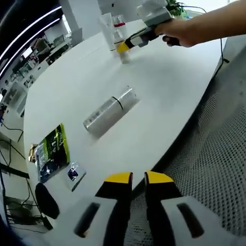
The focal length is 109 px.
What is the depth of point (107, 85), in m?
0.276
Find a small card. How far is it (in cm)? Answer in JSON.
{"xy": [74, 174], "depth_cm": 17.1}
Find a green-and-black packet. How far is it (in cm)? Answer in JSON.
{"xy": [53, 152], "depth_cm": 19.8}
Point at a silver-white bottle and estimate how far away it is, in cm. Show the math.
Position in the image: (109, 110)
Edges: (104, 102), (119, 119)
Span in pixels = √((119 - 104)² + (119 - 102)²) = 23 px
Physical span ≈ 4.6 cm
Distance from the camera = focal length × physical span / span in pixels = 109 × 4.6 / 23 = 21.8 cm
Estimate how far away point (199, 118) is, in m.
0.198
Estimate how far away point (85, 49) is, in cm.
53.2
